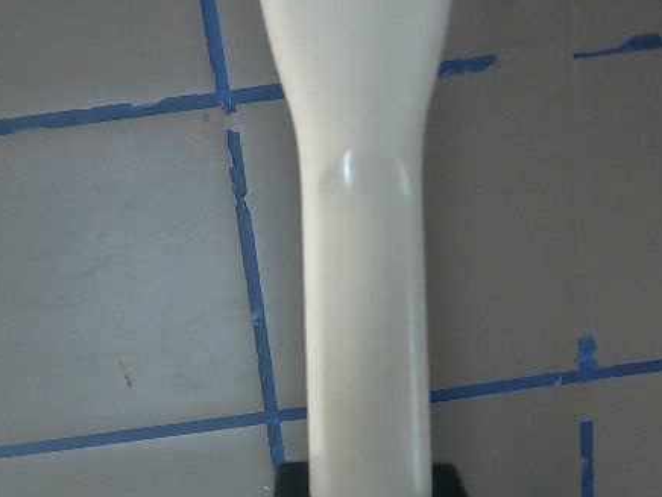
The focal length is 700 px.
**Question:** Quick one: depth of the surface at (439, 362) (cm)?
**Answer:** Somewhere near 53.0cm.

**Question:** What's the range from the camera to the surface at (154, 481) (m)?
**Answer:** Depth: 0.539m.

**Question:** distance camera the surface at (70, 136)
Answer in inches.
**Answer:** 18.6in or so.

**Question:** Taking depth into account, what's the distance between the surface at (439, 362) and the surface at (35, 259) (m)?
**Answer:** Somewhere around 0.302m.

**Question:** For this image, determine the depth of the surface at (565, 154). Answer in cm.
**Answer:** 49.6cm.

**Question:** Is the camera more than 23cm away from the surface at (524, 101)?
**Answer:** Yes

